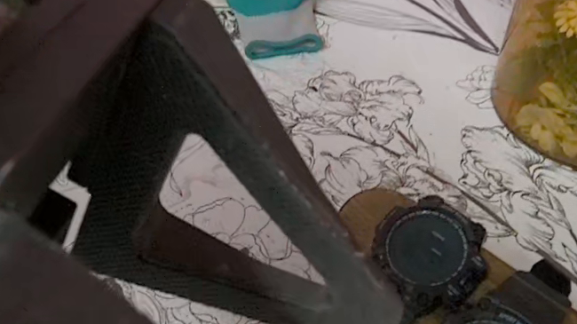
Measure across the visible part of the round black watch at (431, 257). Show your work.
Actual size ≈ 5.1 cm
Endpoints: (418, 201), (444, 308)
Size in pixels = √((444 - 418)² + (308 - 201)²) = 110 px
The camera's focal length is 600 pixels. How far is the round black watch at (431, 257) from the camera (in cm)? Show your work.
Depth = focal length × actual size / size in pixels = 600 × 5.1 / 110 = 27.8 cm
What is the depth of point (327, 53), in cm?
53.3
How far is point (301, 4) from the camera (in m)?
0.554
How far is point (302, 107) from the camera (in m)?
0.494
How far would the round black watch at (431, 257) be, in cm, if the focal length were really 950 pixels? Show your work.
Depth = focal length × actual size / size in pixels = 950 × 5.1 / 110 = 44.0 cm
